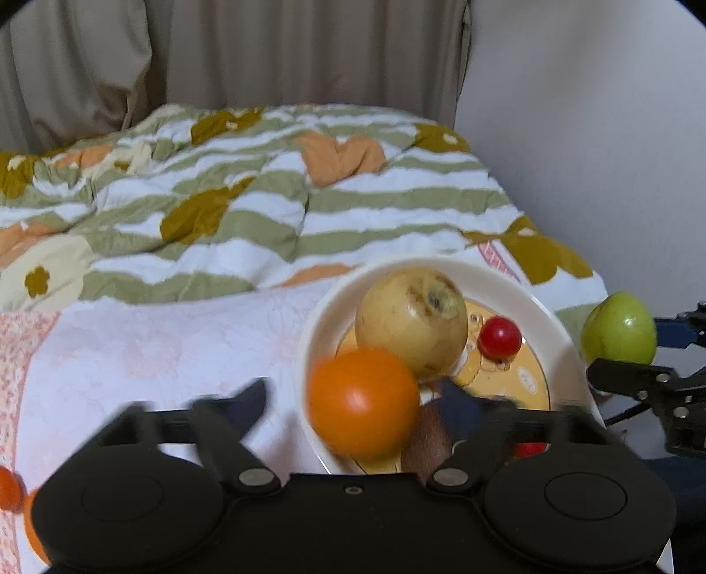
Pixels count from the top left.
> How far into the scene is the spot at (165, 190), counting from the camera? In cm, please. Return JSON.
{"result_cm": 60.9}
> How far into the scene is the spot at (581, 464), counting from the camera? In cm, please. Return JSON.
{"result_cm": 5.6}
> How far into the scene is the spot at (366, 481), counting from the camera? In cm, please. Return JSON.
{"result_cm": 6.3}
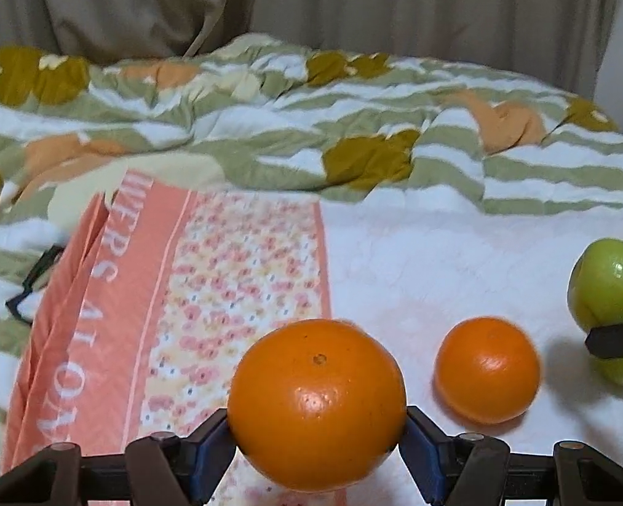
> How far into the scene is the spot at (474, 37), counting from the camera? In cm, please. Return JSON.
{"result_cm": 129.8}
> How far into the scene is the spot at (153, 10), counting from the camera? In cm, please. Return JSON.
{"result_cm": 112.3}
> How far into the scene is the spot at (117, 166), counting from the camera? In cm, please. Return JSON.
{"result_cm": 69.3}
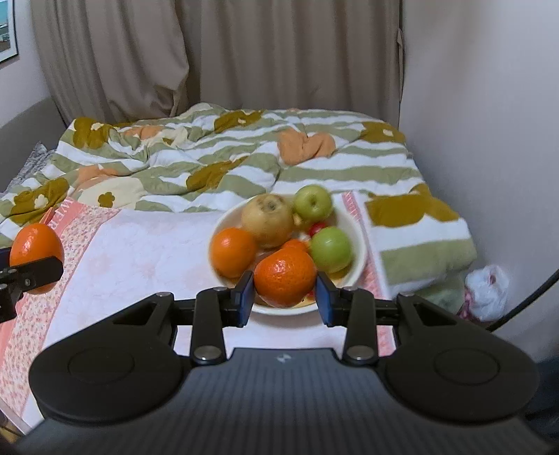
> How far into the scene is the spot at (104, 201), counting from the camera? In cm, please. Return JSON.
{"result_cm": 73.1}
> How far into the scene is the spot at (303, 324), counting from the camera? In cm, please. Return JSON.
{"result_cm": 27.2}
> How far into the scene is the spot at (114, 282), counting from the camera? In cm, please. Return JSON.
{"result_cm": 31.5}
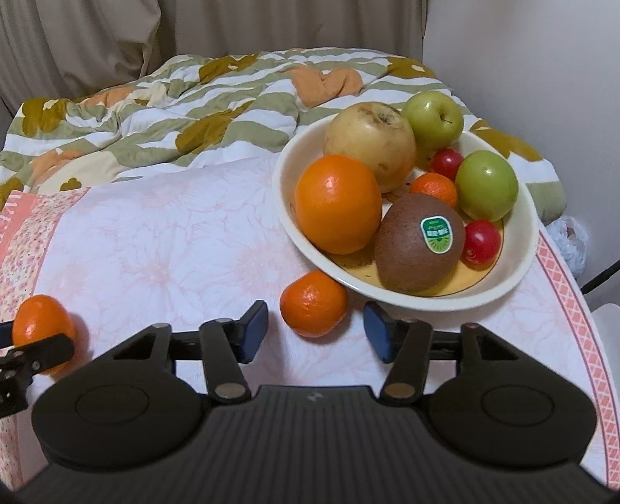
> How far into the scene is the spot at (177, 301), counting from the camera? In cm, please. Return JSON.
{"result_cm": 17.6}
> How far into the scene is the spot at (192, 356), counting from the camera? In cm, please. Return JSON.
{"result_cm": 9.0}
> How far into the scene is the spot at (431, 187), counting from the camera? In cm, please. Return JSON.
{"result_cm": 18.4}
